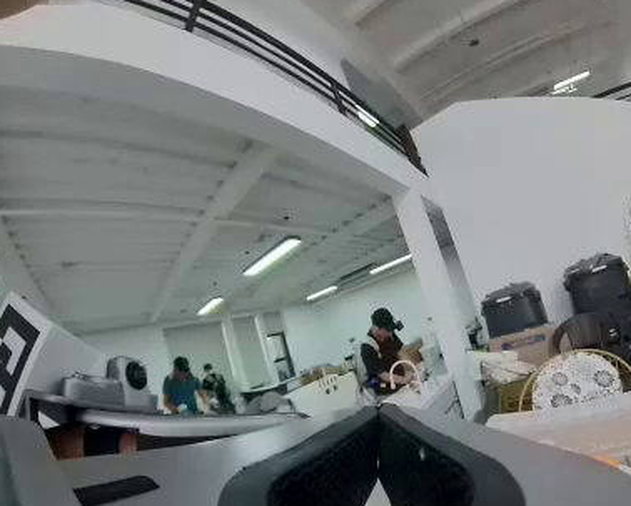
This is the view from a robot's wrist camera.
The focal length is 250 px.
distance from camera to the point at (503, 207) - 2.47 meters
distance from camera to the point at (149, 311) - 4.76 meters
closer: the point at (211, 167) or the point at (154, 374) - The point at (211, 167)
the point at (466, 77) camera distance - 4.68 meters
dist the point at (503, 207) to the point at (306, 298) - 4.19 meters
